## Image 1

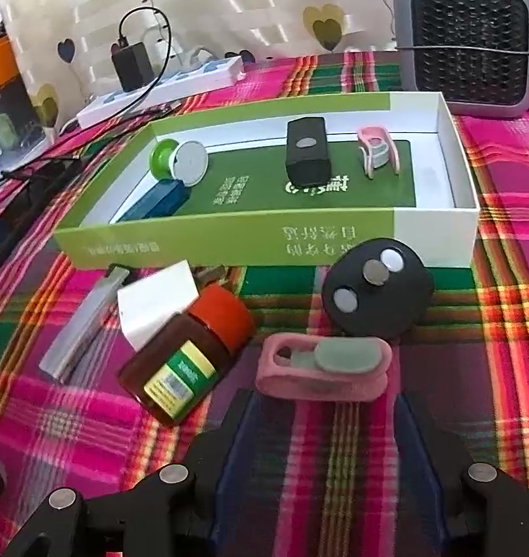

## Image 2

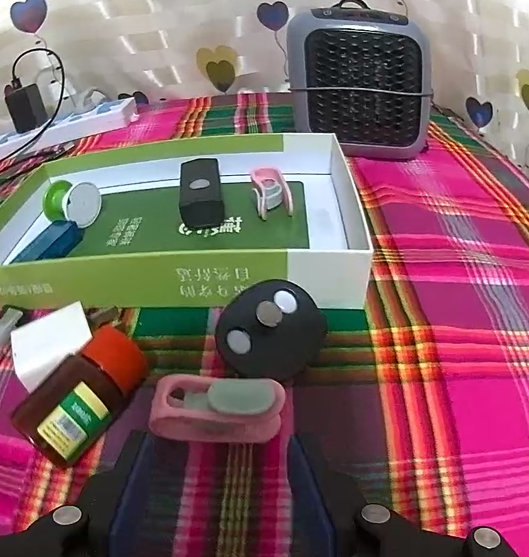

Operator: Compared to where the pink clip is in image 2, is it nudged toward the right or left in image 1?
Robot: right
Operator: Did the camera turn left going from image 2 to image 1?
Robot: yes
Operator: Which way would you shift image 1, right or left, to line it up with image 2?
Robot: left
